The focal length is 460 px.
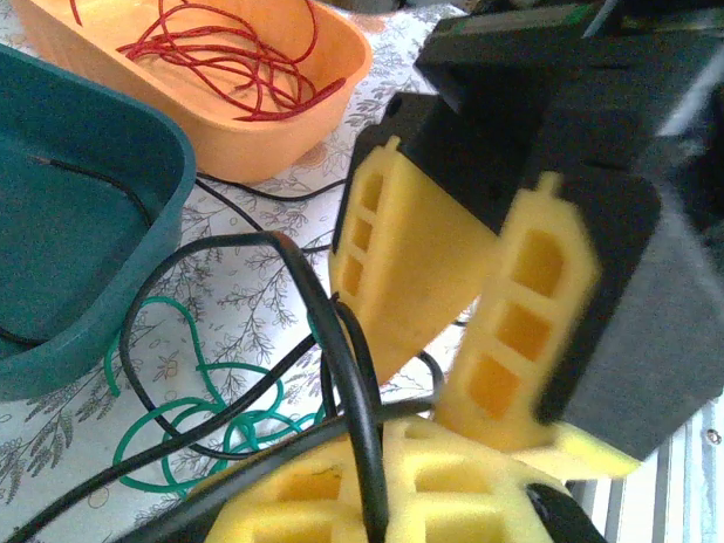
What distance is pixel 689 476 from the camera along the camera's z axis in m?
0.29

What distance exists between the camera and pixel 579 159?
6.9cm

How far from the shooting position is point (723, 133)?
2.45 inches

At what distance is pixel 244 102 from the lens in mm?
357

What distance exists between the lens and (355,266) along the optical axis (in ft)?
0.41

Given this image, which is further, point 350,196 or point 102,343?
point 102,343

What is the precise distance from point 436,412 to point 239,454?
0.17 meters

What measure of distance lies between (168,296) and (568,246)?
0.24 meters

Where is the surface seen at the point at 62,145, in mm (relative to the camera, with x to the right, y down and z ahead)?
(-183, -77, 278)

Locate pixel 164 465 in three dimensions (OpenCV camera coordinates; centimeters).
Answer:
(-9.4, 9.2, 21.7)

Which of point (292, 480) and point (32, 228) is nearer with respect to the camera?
point (292, 480)

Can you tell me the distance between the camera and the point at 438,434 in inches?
3.12

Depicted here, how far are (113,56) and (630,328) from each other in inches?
11.70

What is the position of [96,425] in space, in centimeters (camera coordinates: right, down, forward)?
(-12.8, 7.4, 22.0)

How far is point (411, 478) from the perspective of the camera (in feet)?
0.22

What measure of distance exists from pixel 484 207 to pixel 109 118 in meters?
0.23

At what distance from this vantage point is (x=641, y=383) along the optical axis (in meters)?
0.07

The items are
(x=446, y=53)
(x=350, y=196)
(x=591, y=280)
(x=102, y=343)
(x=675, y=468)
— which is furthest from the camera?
(x=675, y=468)

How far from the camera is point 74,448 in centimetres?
21.2

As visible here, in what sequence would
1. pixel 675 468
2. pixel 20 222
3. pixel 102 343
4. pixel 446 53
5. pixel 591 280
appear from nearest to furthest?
pixel 591 280 < pixel 446 53 < pixel 102 343 < pixel 20 222 < pixel 675 468

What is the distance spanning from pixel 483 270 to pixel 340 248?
4.3 cm

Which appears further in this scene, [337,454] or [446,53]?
[446,53]

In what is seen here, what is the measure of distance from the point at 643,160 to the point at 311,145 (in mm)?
294
